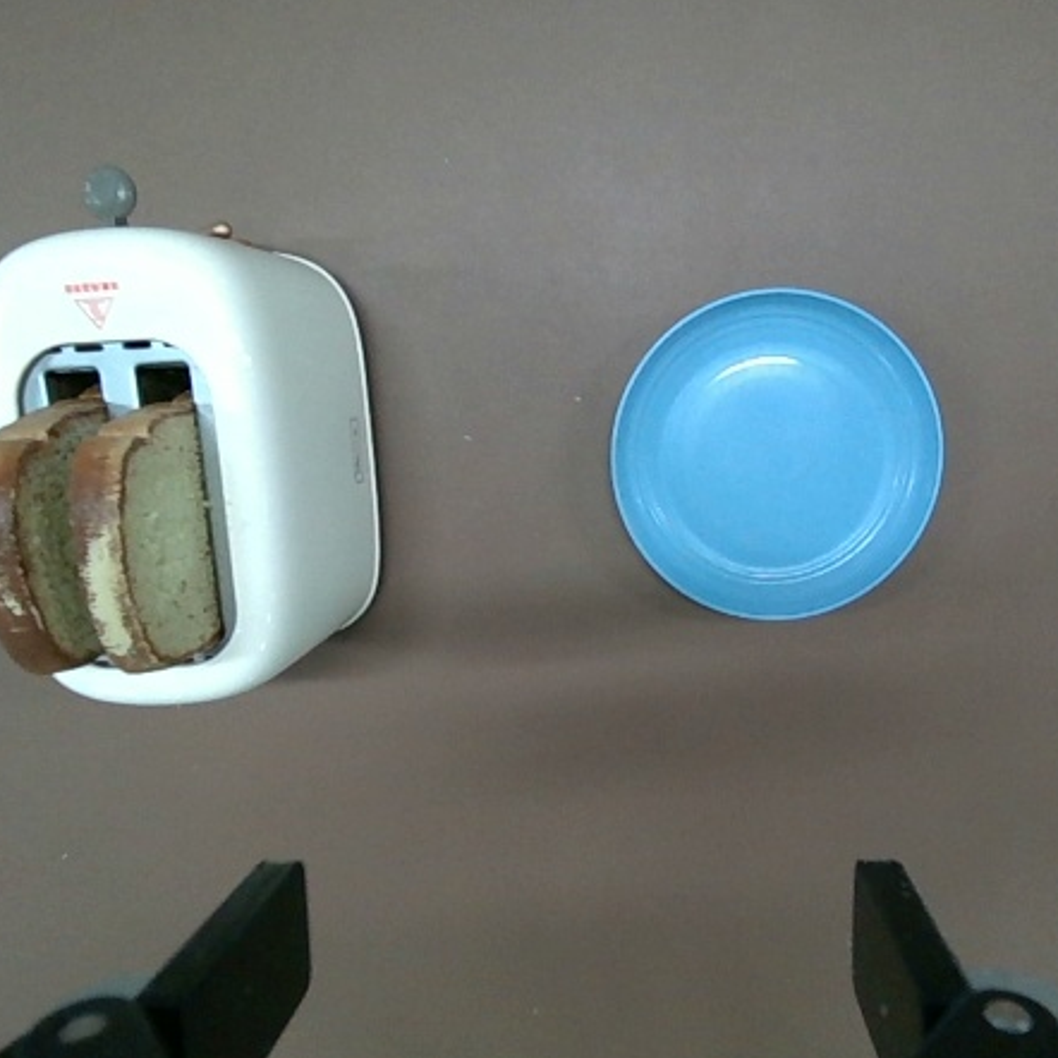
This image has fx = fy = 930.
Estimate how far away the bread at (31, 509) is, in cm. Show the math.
Actual size ≈ 10.6 cm
Opposite edges: (27, 668), (35, 412)
Size in pixels = sqrt((35 - 27)^2 + (668 - 412)^2) = 256 px
Distance from the camera = focal length * actual size / size in pixels = 930 * 10.6 / 256 = 38.5 cm
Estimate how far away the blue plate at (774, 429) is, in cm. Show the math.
Actual size ≈ 19.8 cm
Opposite edges: (611, 454), (941, 454)
Size in pixels = 941 - 611 = 330 px
Distance from the camera = focal length * actual size / size in pixels = 930 * 19.8 / 330 = 55.8 cm
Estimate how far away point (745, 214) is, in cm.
55.3
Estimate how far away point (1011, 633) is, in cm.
59.4
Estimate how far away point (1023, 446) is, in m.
0.574
